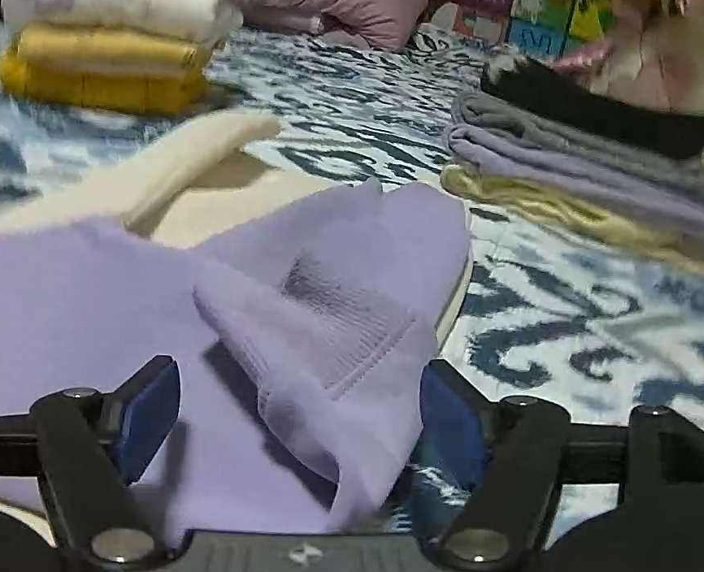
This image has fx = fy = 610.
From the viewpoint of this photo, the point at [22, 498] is 5.0 inches away.
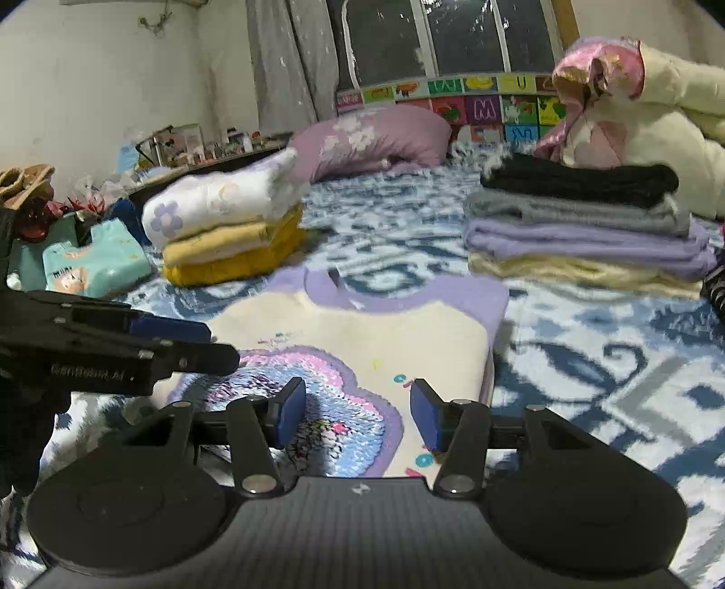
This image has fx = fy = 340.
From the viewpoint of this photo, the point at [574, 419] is 6.3 inches away.
